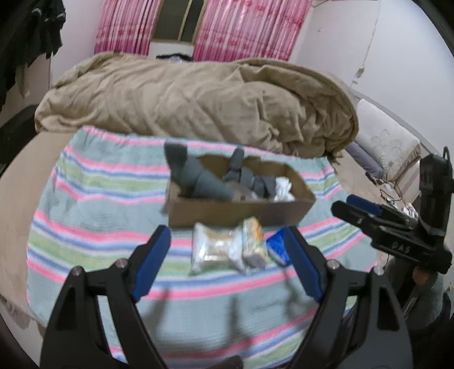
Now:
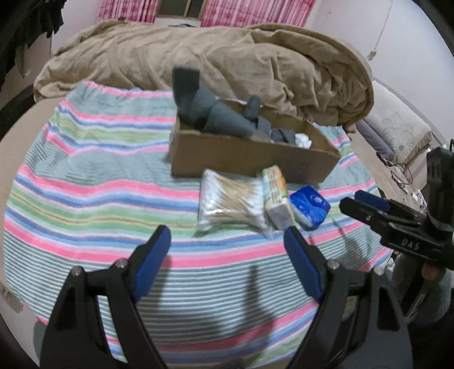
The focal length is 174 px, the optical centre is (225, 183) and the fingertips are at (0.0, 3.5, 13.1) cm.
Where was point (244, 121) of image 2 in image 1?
[225, 186]
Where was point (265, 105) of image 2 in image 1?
[248, 155]
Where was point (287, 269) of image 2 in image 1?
[263, 298]
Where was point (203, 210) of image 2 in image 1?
[195, 257]
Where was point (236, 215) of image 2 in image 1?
[220, 260]
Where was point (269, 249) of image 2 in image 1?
[248, 284]
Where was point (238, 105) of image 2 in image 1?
[223, 159]
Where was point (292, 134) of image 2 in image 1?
[272, 181]
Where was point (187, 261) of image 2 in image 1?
[183, 294]
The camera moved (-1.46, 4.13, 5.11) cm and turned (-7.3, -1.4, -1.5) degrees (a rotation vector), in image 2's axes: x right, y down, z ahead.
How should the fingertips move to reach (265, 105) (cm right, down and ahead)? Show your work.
In image 1: (248, 155)
Lens distortion: too large to triangulate
Depth ≈ 28.5 cm
Right of the camera ≈ 7.1 cm
Down from the camera ≈ -14.0 cm
Offset = (right, down, depth) − fingertips = (7.1, -14.0, 28.5) − (0.0, 3.5, 13.1) = (7.1, -17.5, 15.4) cm
Between the fingers? no
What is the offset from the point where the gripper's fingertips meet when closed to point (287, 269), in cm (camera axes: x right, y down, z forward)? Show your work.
In image 1: (263, 298)
Lens distortion: noticeable, but triangulation still works here
Without the rotation = (263, 298) rotated by (7.3, 1.4, 1.5) degrees = (262, 270)
Shift in x = 262 − 287 = -25 px
Pixels from centre = 262 − 225 = 37 px
Depth = (focal length × move right − pixels from centre × move ahead) / shift = (174 × (-1.46) − 37 × 5.11) / (-25) = (-254.04 − 189.07) / (-25) = -443.11 / (-25) = 17.7 cm
Right of the camera ≈ 7.2 cm
Down from the camera ≈ 10.0 cm
Offset = (right, down, depth) − fingertips = (7.2, 10.0, 17.7) − (0.0, 3.5, 13.1) = (7.2, 6.5, 4.6) cm
Between the fingers? no
